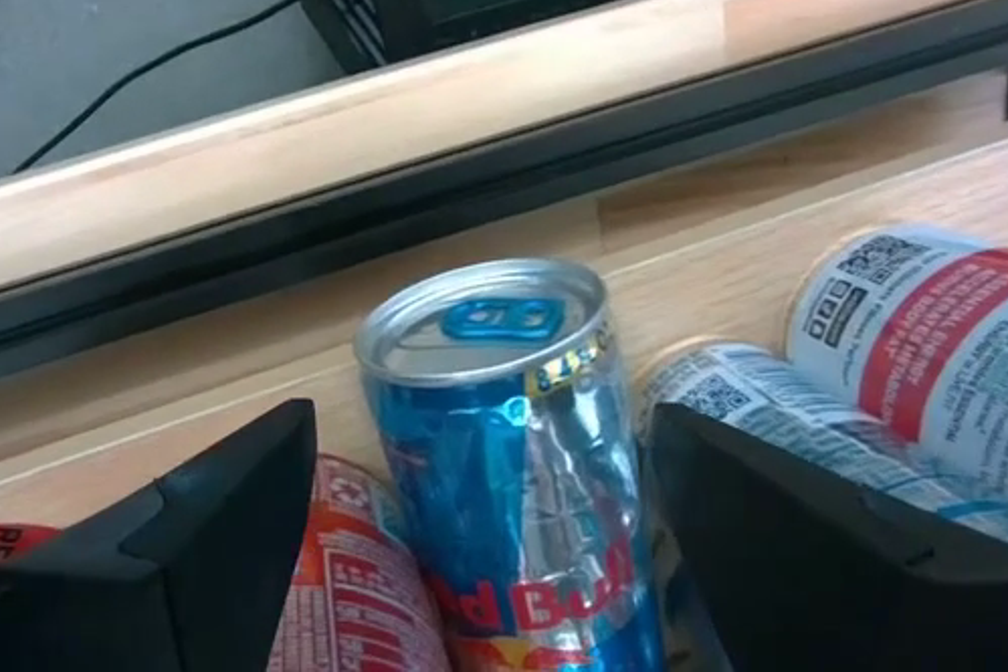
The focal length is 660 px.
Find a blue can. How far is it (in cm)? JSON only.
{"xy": [512, 473], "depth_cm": 12.0}
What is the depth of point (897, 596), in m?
0.058
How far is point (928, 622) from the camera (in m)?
0.055
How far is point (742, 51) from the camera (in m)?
0.190
